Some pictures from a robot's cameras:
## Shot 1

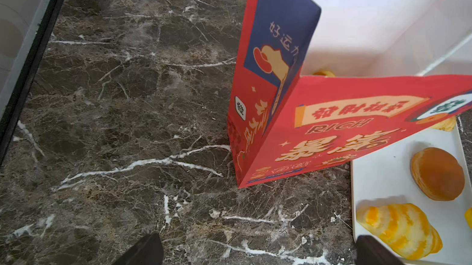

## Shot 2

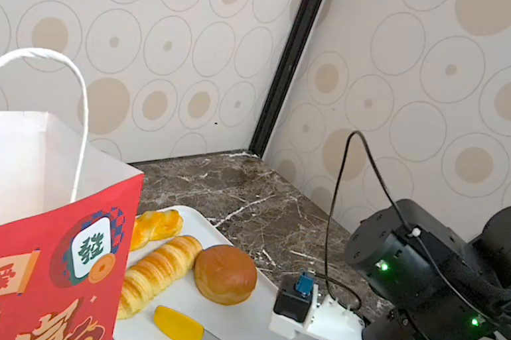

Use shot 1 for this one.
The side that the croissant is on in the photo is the right.
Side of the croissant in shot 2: left.
